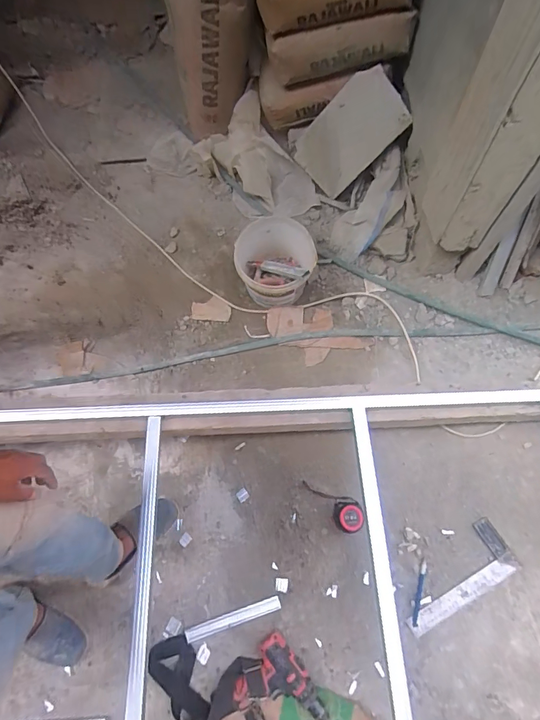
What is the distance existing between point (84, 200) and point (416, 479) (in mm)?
1365

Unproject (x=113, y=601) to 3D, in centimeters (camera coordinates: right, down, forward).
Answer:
(-38.4, 59.1, 98.5)

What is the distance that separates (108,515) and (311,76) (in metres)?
1.424

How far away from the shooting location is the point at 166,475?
1.112 metres

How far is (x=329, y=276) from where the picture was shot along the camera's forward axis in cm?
123.4

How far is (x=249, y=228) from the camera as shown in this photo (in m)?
1.069

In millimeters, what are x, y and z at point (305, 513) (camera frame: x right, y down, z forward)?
(90, 398, 1052)

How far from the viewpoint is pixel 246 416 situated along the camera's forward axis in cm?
95.1

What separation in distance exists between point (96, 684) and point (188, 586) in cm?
27.3

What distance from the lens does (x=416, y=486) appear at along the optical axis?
3.513ft

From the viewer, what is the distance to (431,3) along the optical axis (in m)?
1.066

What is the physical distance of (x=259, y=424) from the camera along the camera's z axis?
963 millimetres

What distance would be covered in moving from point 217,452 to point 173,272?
57.7 cm

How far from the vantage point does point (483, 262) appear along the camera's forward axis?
3.722ft

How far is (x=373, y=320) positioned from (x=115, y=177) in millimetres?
1034

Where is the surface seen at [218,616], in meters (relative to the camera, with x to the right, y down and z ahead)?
(-0.124, 0.607, 0.962)

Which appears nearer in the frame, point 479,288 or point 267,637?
point 267,637

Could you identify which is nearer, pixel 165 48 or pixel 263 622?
pixel 263 622

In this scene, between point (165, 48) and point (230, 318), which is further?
point (165, 48)

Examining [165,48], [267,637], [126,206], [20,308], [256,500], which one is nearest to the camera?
[267,637]

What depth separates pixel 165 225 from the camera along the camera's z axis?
1.308 meters

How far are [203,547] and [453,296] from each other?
0.996 m

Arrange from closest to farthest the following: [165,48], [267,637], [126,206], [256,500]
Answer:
1. [267,637]
2. [256,500]
3. [126,206]
4. [165,48]
